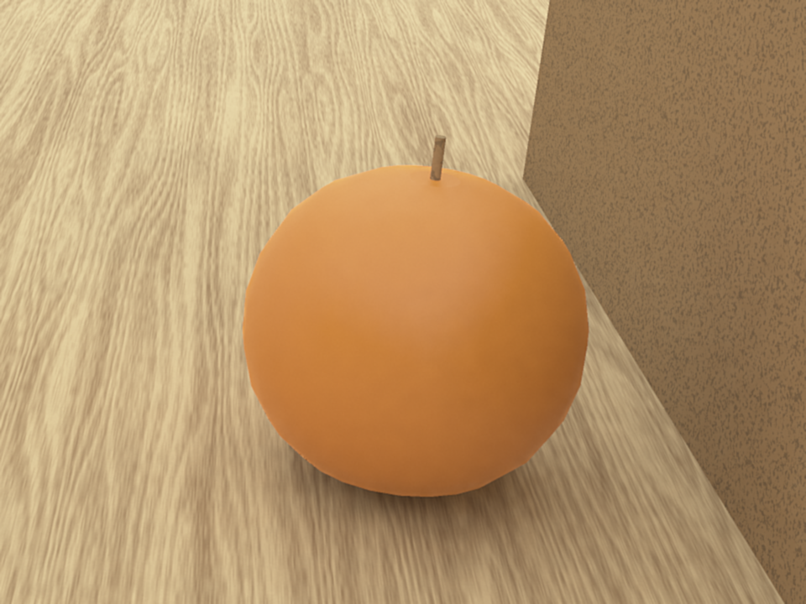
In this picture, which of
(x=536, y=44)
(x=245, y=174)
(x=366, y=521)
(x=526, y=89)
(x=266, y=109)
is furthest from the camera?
(x=536, y=44)

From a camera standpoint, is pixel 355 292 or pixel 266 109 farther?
pixel 266 109

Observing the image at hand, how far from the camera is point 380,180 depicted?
0.381 meters

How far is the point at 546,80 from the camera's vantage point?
0.623 metres

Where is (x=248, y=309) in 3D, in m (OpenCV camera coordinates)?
(-0.036, 0.002, 0.383)

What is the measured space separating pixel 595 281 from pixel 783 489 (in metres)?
0.172

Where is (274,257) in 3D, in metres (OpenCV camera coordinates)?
(-0.029, -0.010, 0.378)

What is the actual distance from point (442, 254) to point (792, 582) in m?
0.107

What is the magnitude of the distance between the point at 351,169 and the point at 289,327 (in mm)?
277

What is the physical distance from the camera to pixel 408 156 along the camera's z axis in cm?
66.2

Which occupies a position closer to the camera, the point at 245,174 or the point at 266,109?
the point at 245,174

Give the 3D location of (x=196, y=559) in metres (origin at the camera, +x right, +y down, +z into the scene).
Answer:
(-0.045, 0.056, 0.361)

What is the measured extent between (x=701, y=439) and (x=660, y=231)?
7.2cm

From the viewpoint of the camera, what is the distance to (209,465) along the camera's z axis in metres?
0.402

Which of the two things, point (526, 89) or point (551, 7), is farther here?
point (526, 89)

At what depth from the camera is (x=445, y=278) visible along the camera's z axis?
0.358m

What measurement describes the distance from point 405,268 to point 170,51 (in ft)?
1.456

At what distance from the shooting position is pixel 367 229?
365 millimetres

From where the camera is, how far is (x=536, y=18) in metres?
0.944

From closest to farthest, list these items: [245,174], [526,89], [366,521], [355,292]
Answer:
[355,292]
[366,521]
[245,174]
[526,89]

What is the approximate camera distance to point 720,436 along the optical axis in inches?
16.49

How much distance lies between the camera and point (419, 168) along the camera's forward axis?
0.393 m

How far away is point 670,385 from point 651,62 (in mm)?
101
